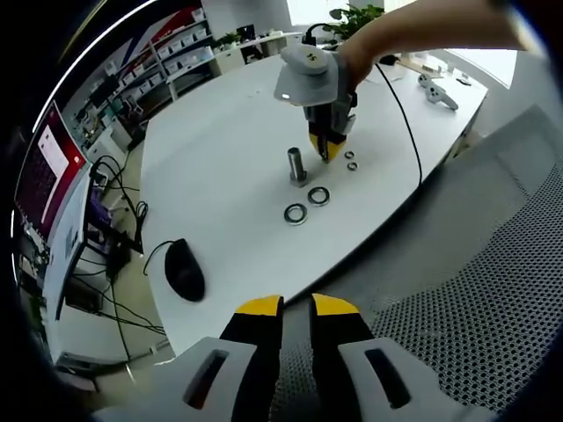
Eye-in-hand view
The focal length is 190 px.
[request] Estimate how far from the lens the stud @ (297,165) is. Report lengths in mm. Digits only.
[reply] 273
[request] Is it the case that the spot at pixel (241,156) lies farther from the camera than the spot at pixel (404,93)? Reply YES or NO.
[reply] NO.
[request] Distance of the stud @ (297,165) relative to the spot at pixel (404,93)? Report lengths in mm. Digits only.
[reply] 515
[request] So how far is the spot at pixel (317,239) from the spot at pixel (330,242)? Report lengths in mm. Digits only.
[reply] 19
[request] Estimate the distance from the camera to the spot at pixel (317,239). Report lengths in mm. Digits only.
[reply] 258
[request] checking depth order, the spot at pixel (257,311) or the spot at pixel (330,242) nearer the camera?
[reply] spot at pixel (257,311)
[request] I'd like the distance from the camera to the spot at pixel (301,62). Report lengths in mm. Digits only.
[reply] 134
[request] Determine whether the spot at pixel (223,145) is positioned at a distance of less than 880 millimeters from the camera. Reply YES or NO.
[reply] YES.
